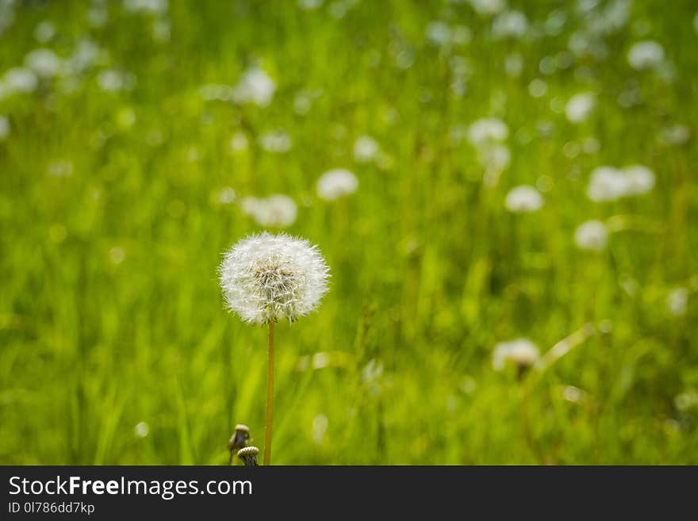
What depth does the camera see the dandelion stem @ (269, 398) at? No need to be exact.
Close to 39 cm.

